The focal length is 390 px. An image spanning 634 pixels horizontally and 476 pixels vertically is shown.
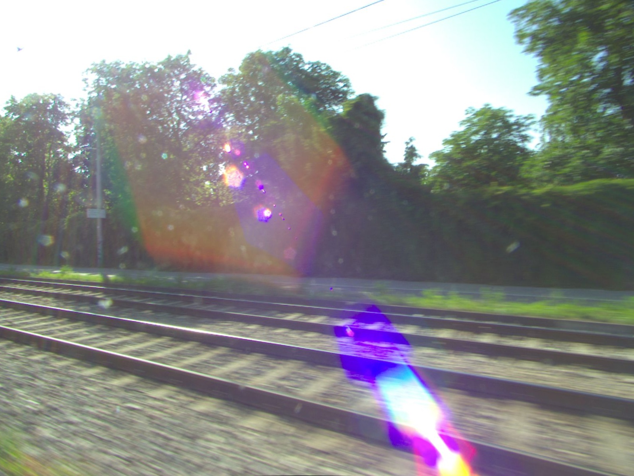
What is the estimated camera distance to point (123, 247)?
2165 centimetres

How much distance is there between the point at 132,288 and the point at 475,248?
37.9ft

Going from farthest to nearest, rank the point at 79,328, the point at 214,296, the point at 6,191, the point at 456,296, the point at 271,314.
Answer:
the point at 6,191 → the point at 214,296 → the point at 456,296 → the point at 271,314 → the point at 79,328

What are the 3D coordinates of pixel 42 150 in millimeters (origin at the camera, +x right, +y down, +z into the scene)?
(-23925, -7270, 32990)

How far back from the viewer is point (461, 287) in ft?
39.7

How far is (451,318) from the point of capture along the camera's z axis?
25.8ft

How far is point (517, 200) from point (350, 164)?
19.3ft

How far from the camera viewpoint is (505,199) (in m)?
12.3

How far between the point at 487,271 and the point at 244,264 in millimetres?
10193

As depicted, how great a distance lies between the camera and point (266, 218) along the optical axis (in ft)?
55.1

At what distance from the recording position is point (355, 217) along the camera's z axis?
48.1 feet

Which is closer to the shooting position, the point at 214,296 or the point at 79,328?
the point at 79,328

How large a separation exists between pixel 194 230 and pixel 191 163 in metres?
9.29

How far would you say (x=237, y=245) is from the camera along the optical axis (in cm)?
1766

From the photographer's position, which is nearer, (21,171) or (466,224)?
(466,224)

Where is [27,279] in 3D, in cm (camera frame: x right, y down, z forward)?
(-1304, 178, 1695)

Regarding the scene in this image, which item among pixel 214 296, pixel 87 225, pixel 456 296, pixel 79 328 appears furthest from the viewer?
pixel 87 225

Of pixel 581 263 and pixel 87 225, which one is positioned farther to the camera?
pixel 87 225

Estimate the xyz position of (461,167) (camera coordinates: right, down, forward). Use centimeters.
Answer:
(792, -374, 2185)

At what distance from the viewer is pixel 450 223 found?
13059 mm

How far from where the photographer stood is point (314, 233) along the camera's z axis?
51.2 ft

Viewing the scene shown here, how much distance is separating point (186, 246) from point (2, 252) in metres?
21.7

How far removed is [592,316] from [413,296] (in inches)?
145
